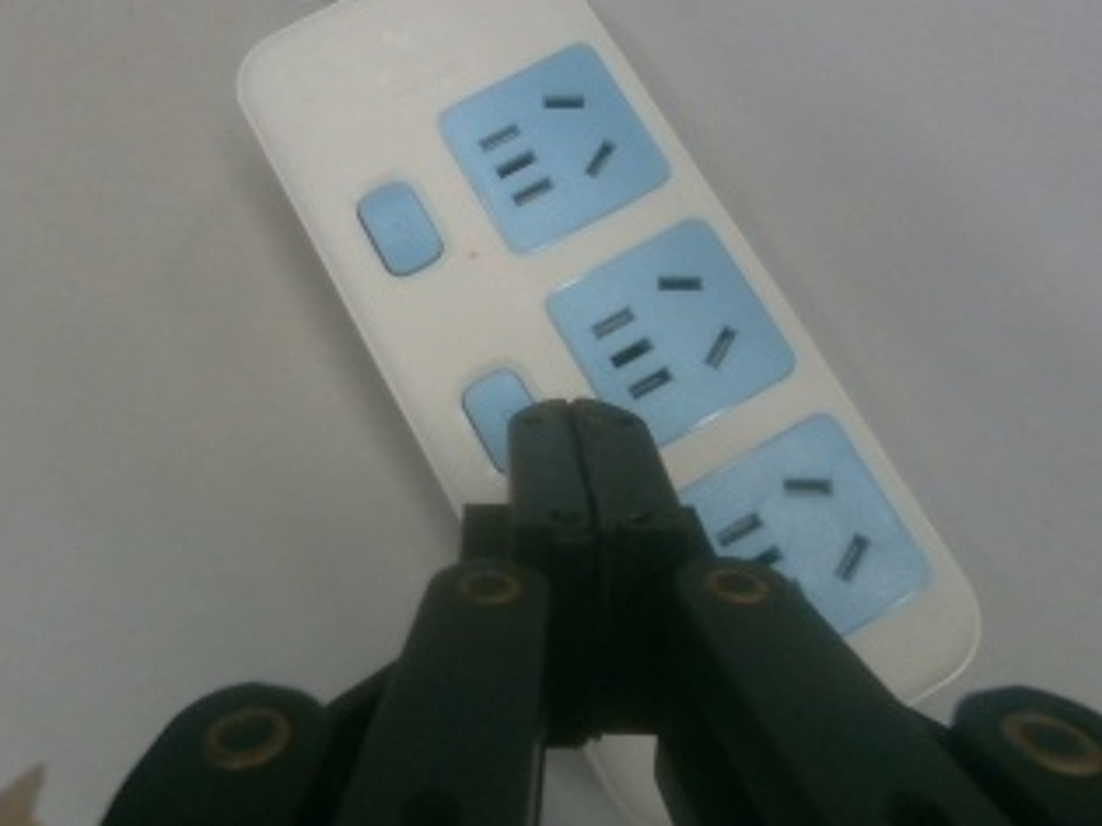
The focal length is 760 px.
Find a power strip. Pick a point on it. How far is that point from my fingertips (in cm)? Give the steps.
Where the fingertips would meet: pixel (562, 467), depth ≈ 11.2 cm
Power strip: pixel (547, 271), depth ≈ 13.8 cm
Ahead = object depth − fingertip depth = 13.8 − 11.2 = 2.6 cm
Right of the fingertips ≈ -0.1 cm
Down from the fingertips ≈ -3.4 cm
Distance = √(ahead² + right² + down²) = √(2.6² + (-0.1)² + (-3.4)²) = 4.3 cm
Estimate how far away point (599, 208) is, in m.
0.140
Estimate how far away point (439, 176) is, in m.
0.142
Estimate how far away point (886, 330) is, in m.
0.165
